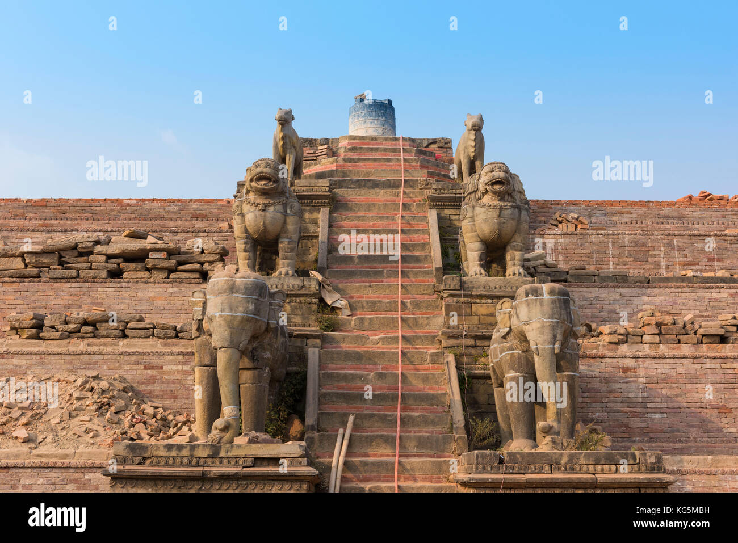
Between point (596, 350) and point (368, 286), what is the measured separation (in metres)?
3.51

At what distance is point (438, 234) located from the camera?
1502 centimetres

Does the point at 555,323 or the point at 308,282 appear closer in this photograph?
the point at 555,323

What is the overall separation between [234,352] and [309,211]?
6.56m

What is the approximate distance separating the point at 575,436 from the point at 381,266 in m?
5.12

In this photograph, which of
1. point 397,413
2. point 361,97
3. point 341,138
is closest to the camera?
point 397,413

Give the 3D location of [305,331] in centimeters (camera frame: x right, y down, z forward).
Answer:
(-83, 79, 1237)

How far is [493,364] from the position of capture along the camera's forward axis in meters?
10.8

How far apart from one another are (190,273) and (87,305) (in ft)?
5.63

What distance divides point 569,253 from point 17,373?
39.7 feet

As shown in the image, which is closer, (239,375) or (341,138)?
(239,375)

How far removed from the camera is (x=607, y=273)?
17312mm

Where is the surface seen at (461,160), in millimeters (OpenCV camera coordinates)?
(1646, -1963, 16656)

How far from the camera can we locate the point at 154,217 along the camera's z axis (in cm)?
2169

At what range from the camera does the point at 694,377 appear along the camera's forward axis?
1366cm

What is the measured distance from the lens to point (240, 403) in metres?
10.2

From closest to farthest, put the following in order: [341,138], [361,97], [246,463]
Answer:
[246,463]
[341,138]
[361,97]

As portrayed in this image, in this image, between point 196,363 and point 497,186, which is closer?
point 196,363

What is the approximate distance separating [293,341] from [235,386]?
256cm

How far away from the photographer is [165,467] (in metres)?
9.06

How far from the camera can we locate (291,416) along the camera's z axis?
37.6 feet

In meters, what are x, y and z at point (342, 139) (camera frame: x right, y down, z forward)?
(-0.62, -3.01, 21.47)

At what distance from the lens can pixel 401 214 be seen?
16.0 m
